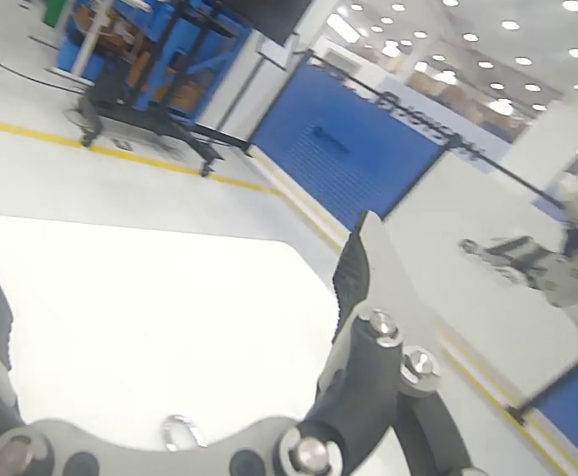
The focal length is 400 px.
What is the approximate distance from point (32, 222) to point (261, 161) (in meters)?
3.603

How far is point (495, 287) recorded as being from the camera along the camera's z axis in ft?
9.842

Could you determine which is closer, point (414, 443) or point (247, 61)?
point (414, 443)

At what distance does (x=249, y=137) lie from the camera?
400.8cm

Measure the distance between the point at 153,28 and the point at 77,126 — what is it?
105.0 centimetres

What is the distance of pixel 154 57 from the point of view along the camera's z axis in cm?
257.4

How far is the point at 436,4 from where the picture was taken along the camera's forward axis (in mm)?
4714

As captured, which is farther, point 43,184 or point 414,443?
point 43,184

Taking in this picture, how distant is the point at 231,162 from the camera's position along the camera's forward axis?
3.636m

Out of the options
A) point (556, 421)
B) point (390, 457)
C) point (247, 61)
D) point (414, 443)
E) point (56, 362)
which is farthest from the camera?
point (247, 61)

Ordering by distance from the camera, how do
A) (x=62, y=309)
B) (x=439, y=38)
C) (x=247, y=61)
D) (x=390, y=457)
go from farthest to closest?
(x=439, y=38), (x=247, y=61), (x=390, y=457), (x=62, y=309)

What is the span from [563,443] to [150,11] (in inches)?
151.64

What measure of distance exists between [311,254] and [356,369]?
3050 mm

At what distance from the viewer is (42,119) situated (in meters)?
2.074

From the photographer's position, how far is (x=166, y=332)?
1.480 ft

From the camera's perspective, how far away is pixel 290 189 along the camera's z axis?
3.779 metres

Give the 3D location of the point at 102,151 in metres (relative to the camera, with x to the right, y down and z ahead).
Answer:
(-1.127, -0.525, 2.246)

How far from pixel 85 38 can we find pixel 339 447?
3497 mm

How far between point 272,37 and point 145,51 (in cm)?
102.4

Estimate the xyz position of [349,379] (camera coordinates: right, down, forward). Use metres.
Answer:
(0.011, 0.027, 0.084)

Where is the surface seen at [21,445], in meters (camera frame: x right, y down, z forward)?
(-0.041, 0.033, 0.056)

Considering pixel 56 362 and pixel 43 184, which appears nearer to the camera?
pixel 56 362

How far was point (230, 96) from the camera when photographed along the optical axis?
3.465 m
